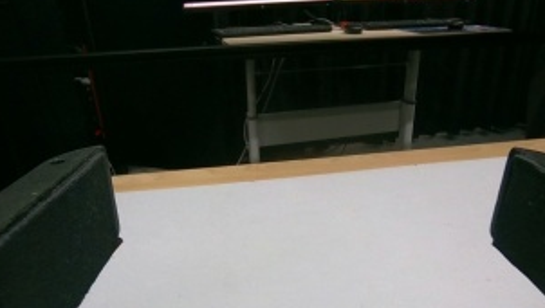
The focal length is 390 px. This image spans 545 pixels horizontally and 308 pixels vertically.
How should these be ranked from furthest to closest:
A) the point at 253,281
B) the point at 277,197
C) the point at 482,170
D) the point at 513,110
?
the point at 513,110, the point at 482,170, the point at 277,197, the point at 253,281

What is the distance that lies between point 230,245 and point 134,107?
1.912m

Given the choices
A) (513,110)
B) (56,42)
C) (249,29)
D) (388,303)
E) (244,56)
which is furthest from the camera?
(513,110)

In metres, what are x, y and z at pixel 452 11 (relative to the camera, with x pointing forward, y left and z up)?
(2.219, -1.002, 0.793)

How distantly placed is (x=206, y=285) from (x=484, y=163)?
38.7 centimetres

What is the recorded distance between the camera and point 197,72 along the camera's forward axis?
209.3 cm

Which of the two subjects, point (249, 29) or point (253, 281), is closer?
point (253, 281)

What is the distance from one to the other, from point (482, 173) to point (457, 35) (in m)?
0.972

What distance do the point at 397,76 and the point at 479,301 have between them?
230.9 cm

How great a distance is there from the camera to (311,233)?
0.351 meters

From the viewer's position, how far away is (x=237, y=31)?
148.7cm

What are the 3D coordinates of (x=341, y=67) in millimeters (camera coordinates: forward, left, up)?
(2311, -404, 501)

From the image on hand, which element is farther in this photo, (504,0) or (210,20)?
(504,0)

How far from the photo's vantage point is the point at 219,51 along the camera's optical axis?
109.5 cm

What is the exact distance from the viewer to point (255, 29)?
1522mm

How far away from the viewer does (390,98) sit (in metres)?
2.440

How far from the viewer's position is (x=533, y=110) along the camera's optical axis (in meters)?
1.663

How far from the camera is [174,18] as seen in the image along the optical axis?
6.411ft

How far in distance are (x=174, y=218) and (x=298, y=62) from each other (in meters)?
1.985

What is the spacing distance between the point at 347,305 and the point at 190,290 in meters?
0.114

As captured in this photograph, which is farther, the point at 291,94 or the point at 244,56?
the point at 291,94

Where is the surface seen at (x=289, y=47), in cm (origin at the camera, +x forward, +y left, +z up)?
(113.9, -4.9, 30.2)

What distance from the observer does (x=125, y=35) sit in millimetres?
1956
